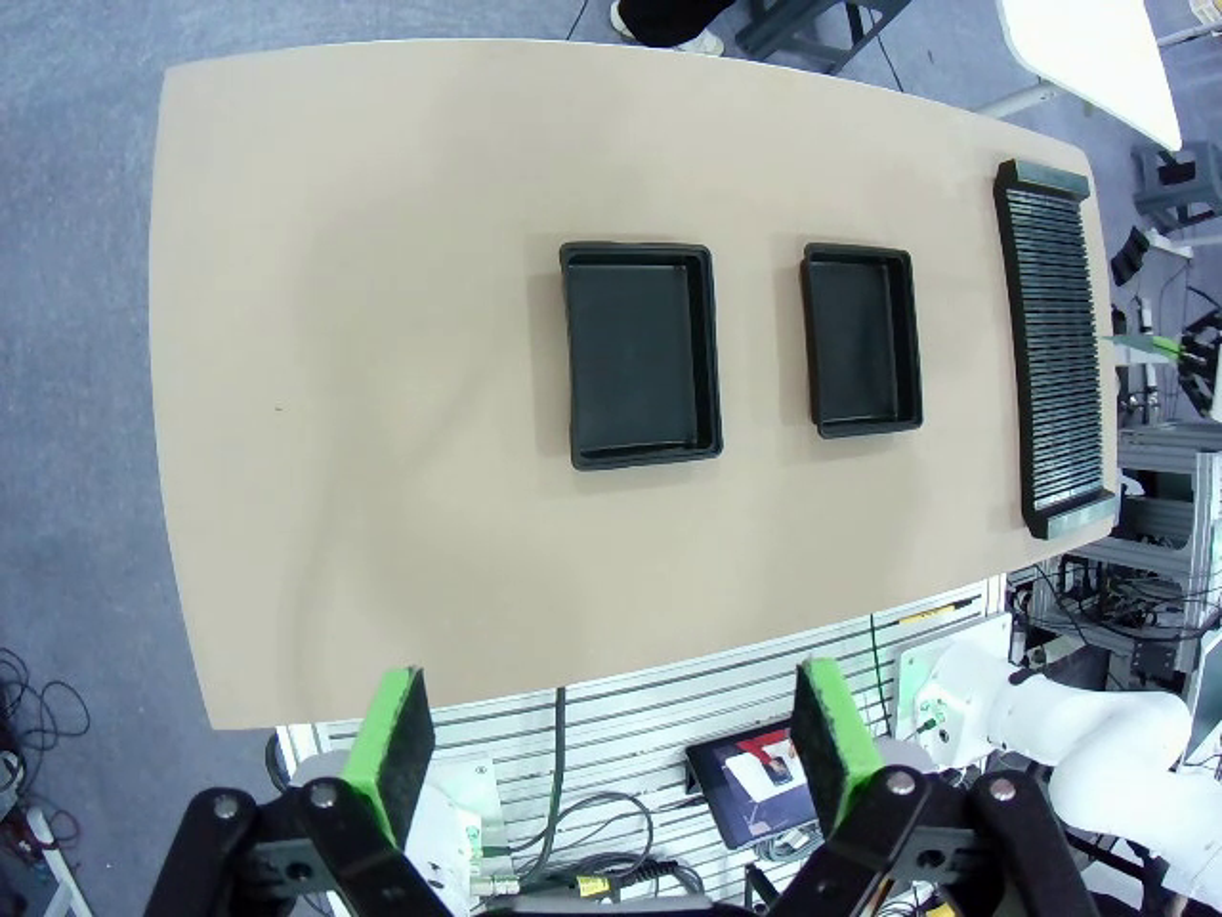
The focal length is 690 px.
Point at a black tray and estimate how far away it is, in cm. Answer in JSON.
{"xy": [638, 300], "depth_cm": 60.1}
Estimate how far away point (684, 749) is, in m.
0.821
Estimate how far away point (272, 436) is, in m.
0.515
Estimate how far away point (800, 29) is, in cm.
158.4
